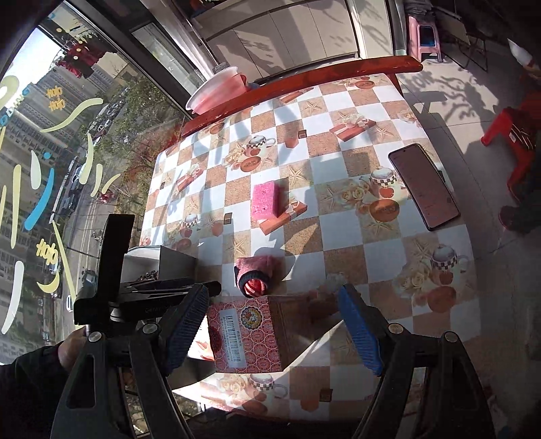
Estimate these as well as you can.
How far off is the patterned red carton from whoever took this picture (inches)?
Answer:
7.1 inches.
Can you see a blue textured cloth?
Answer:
No.
